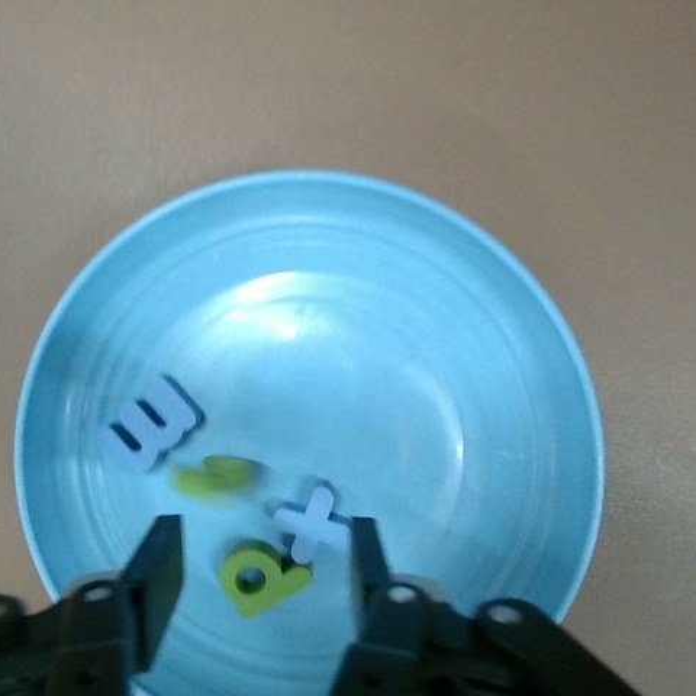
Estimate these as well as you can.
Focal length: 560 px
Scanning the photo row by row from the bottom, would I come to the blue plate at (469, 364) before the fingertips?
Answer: no
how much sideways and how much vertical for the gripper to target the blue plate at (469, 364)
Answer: 0.070 m right; 0.055 m up
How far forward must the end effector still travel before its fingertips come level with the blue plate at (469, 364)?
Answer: around 0.038 m
